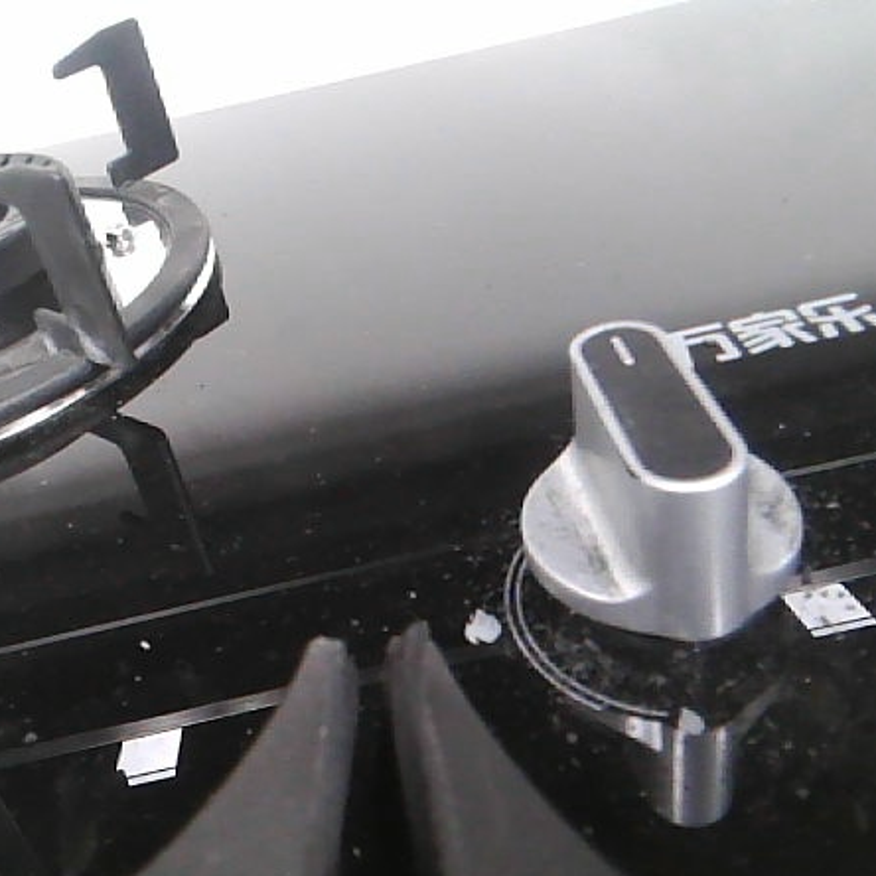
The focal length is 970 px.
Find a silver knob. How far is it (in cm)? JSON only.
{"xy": [663, 496], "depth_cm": 13.1}
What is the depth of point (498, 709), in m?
0.148
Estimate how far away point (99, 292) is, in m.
0.236
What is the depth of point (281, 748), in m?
0.087
